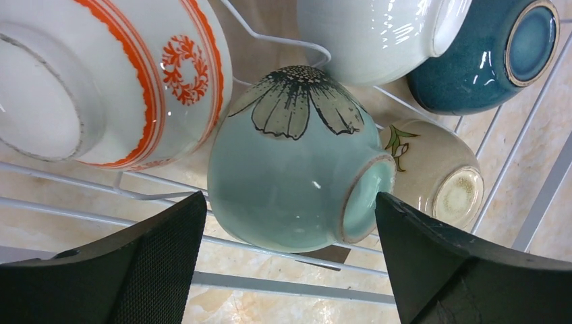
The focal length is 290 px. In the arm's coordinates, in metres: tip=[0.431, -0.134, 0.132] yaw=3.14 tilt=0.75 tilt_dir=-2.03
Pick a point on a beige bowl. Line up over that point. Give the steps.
Beige bowl: at (439, 175)
Where the gripper would land: (290, 199)
Error right in the image: about 0.134 m
Error up in the image: about -0.007 m (measured parallel to the ground, though from here the point appears above the landing spot)
Image right, in the arm's axes = (cos(yaw), sin(yaw)) = (cos(3.14), sin(3.14)) = (-1.000, 0.002)
Image up, in the arm's axes = (-sin(yaw), cos(yaw)) = (-0.002, -1.000)
Move = error right * image right + error up * image up = 0.134 * (-1.000, 0.002) + (-0.007) * (-0.002, -1.000) = (-0.134, 0.007) m
Goal = tip + move = (0.431, -0.134) + (-0.134, 0.007) = (0.297, -0.127) m
Distance to move = sqrt((-0.134)^2 + 0.007^2) = 0.134 m
Lined up before moving (within 0.02 m)? 0.134 >= 0.02, so no
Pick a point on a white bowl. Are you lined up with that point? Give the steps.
White bowl: at (378, 37)
Where the gripper would land: (290, 199)
Error right in the image: about 0.049 m
Error up in the image: about 0.082 m
Image right, in the arm's axes = (cos(yaw), sin(yaw)) = (cos(3.14), sin(3.14)) = (-1.000, 0.002)
Image up, in the arm's axes = (-sin(yaw), cos(yaw)) = (-0.002, -1.000)
Move = error right * image right + error up * image up = 0.049 * (-1.000, 0.002) + 0.082 * (-0.002, -1.000) = (-0.049, -0.082) m
Goal = tip + move = (0.431, -0.134) + (-0.049, -0.082) = (0.382, -0.216) m
Distance to move = sqrt((-0.049)^2 + (-0.082)^2) = 0.096 m
Lined up (within 0.02 m)? 0.096 >= 0.02, so no
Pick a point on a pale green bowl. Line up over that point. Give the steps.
Pale green bowl: at (297, 175)
Where the gripper would land: (290, 199)
Error right in the image: about -0.005 m (measured parallel to the ground, though from here the point appears right of the landing spot)
Error up in the image: about 0.017 m
Image right, in the arm's axes = (cos(yaw), sin(yaw)) = (cos(3.14), sin(3.14)) = (-1.000, 0.002)
Image up, in the arm's axes = (-sin(yaw), cos(yaw)) = (-0.002, -1.000)
Move = error right * image right + error up * image up = -0.005 * (-1.000, 0.002) + 0.017 * (-0.002, -1.000) = (0.005, -0.017) m
Goal = tip + move = (0.431, -0.134) + (0.005, -0.017) = (0.436, -0.151) m
Distance to move = sqrt(0.005^2 + (-0.017)^2) = 0.018 m
Lined up before moving (within 0.02 m)? 0.018 < 0.02, so yes
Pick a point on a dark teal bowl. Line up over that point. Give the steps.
Dark teal bowl: at (485, 61)
Where the gripper would land: (290, 199)
Error right in the image: about 0.163 m
Error up in the image: about 0.078 m
Image right, in the arm's axes = (cos(yaw), sin(yaw)) = (cos(3.14), sin(3.14)) = (-1.000, 0.002)
Image up, in the arm's axes = (-sin(yaw), cos(yaw)) = (-0.002, -1.000)
Move = error right * image right + error up * image up = 0.163 * (-1.000, 0.002) + 0.078 * (-0.002, -1.000) = (-0.163, -0.078) m
Goal = tip + move = (0.431, -0.134) + (-0.163, -0.078) = (0.268, -0.212) m
Distance to move = sqrt((-0.163)^2 + (-0.078)^2) = 0.181 m
Lined up before moving (within 0.02 m)? 0.181 >= 0.02, so no
